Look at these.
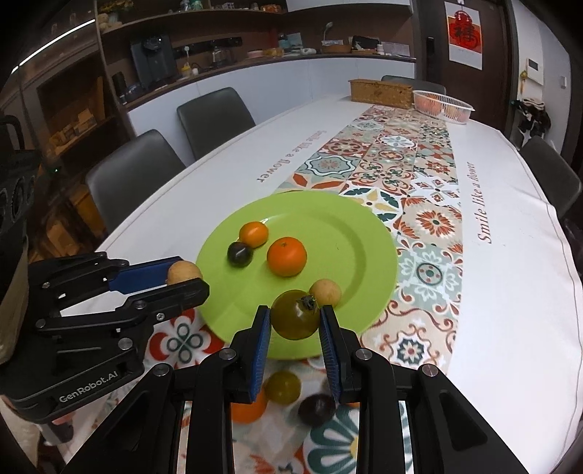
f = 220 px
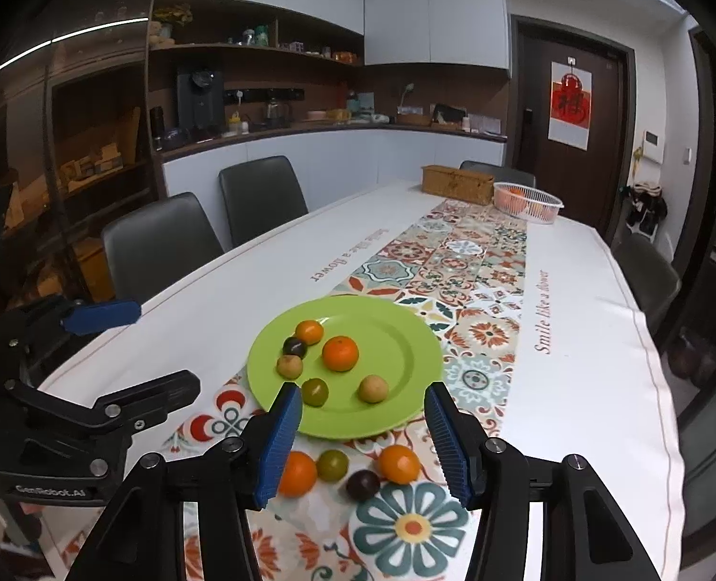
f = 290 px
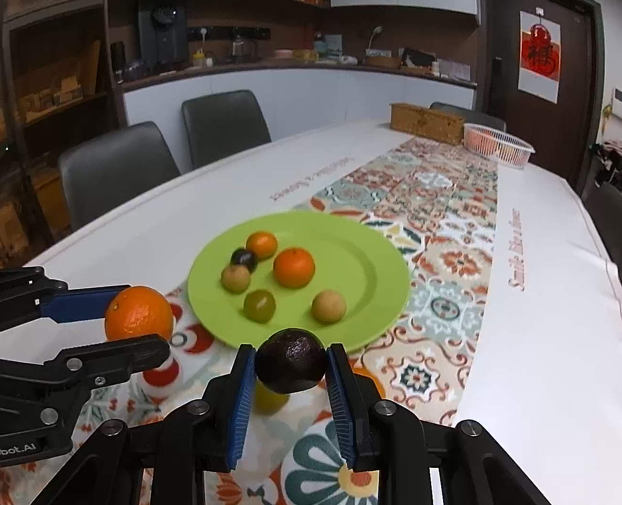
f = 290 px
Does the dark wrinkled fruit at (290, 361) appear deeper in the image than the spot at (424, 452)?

yes

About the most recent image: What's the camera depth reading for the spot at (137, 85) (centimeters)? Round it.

approx. 77 cm

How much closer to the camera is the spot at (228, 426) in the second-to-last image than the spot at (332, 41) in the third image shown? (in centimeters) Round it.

167 cm

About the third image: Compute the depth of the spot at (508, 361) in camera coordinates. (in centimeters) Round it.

approx. 21 cm

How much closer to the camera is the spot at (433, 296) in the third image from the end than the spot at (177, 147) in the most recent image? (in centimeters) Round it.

81 cm

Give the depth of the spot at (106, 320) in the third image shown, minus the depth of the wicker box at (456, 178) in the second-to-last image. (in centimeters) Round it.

-81 cm

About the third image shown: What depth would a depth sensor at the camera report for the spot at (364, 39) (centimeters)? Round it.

approx. 179 cm

